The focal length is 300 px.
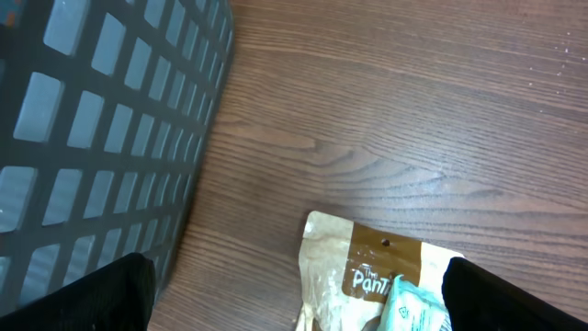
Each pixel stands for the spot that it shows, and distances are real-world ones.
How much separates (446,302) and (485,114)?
25.7cm

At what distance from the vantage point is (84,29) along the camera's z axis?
0.387 ft

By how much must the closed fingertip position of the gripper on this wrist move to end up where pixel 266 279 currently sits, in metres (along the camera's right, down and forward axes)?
(-0.028, 0.083, 0.211)

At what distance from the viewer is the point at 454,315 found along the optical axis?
0.088 m

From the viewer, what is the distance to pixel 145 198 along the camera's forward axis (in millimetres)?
206

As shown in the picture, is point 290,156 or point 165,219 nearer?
point 165,219

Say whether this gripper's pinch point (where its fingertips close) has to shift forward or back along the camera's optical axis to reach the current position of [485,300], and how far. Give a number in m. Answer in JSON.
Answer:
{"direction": "back", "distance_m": 0.021}

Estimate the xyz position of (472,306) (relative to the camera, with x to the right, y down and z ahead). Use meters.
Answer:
(0.048, 0.038, 0.080)

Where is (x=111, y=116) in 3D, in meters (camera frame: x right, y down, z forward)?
(-0.091, -0.025, 0.147)

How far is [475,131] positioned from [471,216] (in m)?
0.082

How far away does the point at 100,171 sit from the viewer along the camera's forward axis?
0.496 ft

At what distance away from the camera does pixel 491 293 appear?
0.072 m

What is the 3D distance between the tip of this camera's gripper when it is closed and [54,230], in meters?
0.111

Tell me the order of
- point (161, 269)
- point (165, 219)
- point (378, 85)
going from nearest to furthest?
point (165, 219) < point (161, 269) < point (378, 85)

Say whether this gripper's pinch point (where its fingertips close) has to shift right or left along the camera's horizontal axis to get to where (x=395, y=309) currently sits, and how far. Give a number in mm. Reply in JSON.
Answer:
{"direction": "right", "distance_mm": 84}

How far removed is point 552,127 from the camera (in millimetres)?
280

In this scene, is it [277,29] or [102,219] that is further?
[277,29]

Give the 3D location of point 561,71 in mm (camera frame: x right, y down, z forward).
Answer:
(255, -91, 282)

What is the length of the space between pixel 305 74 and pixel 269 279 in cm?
21.7

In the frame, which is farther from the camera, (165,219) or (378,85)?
(378,85)

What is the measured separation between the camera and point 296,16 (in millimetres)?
320

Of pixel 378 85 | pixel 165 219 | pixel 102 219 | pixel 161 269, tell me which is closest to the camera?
pixel 102 219

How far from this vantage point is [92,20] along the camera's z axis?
121 mm

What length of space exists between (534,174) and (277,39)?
288 millimetres

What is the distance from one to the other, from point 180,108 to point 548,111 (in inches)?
13.08

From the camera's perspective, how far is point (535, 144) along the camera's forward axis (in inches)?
11.07

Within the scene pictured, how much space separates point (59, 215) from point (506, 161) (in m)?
0.345
